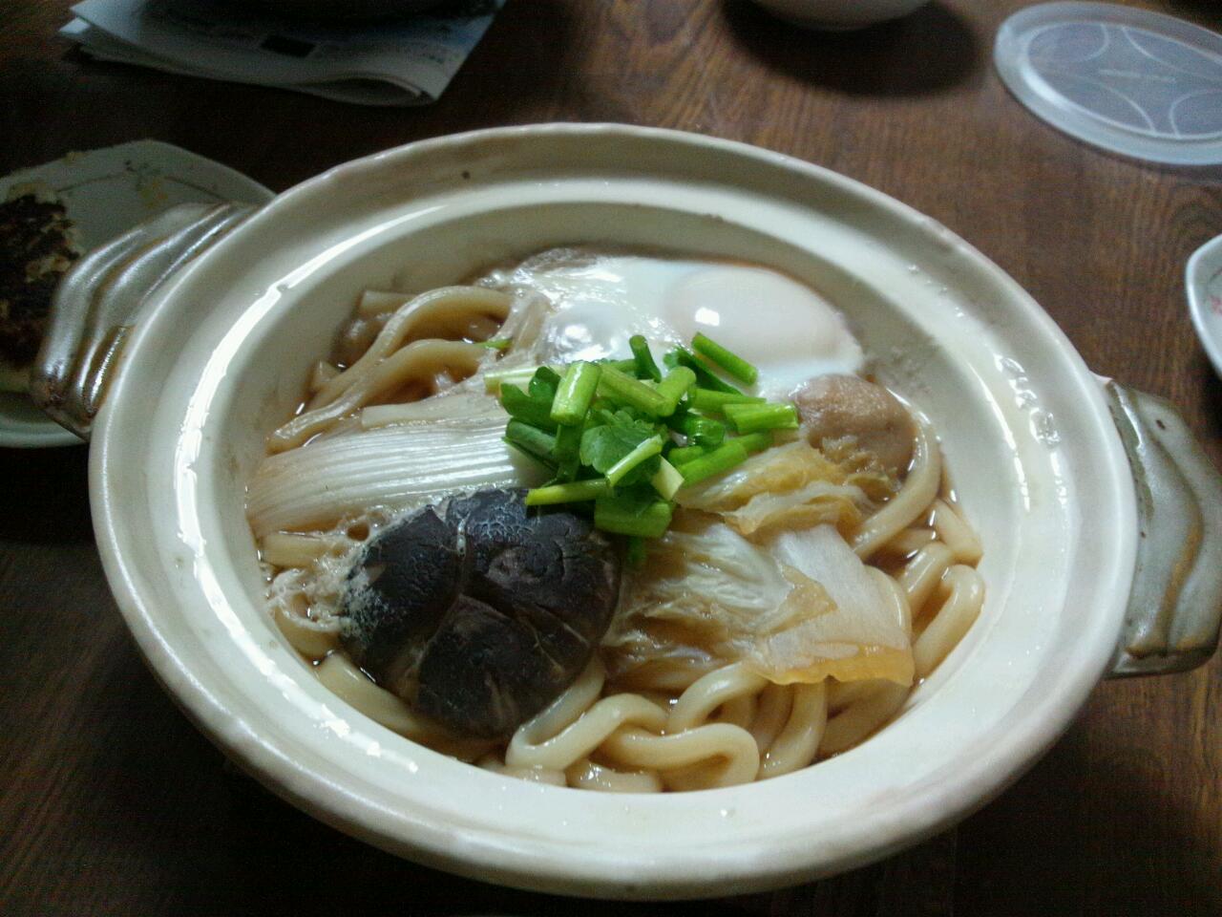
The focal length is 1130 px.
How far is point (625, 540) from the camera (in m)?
0.270
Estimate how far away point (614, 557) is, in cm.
26.6
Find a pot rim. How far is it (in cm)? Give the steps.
Position in the image: (603, 864)
Opposite edges: (113, 586), (1095, 681)
Span in the image = √((1095 − 113)² + (681 − 586)²) = 987 px
Actual span ≈ 18.1 cm
Depth = focal length × actual span ÷ span in the image = 1130 × 18.1 ÷ 987 = 20.7 cm
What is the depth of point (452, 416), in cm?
29.8
